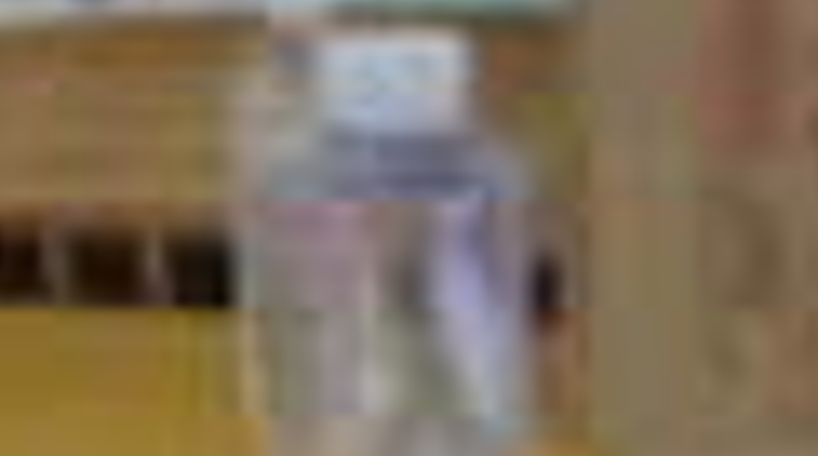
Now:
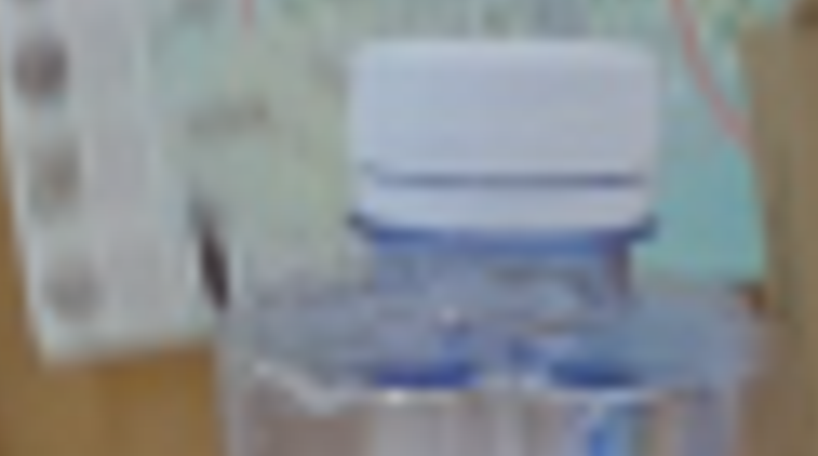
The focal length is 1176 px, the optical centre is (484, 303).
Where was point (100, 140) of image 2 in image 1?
out of view
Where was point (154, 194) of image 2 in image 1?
out of view
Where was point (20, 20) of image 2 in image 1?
out of view
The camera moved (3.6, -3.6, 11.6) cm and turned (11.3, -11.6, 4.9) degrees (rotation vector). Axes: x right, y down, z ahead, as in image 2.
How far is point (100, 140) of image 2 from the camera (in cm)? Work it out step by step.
In image 1: out of view, so can't triangulate
Depth by eye ≈ 65.0 cm
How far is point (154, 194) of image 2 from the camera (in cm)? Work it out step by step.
In image 1: out of view, so can't triangulate
Depth by eye ≈ 64.8 cm
